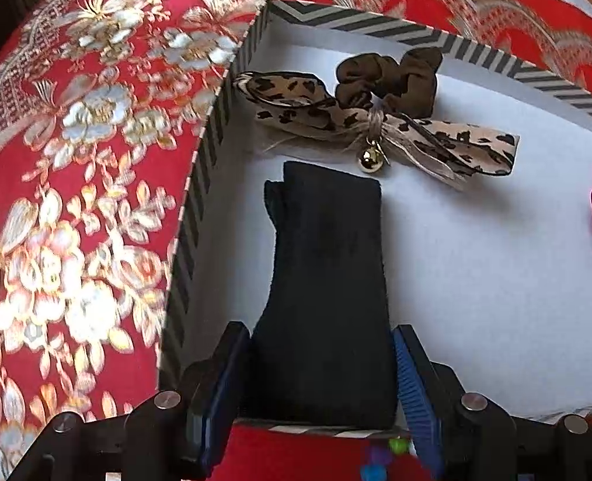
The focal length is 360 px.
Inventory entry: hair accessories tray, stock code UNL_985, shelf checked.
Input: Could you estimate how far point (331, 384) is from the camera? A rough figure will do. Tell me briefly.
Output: Maybe 5 inches.
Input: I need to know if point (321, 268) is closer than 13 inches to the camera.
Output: Yes
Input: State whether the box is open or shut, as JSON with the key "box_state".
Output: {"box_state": "open"}
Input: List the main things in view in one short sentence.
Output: A black piece of fabric, a leopard-print bow with a small bell and a brown scrunchie are in a shallow white box on a red floral cloth, with black gripper fingers at the bottom edge.
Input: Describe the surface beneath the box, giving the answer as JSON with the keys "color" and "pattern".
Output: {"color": "red", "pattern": "floral"}
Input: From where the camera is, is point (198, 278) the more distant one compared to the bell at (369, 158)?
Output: No
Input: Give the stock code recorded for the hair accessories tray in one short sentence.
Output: The stock code for the hair accessories tray is UNL_985.
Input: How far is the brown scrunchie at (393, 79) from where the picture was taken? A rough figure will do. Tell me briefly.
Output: I'd say 7 inches.
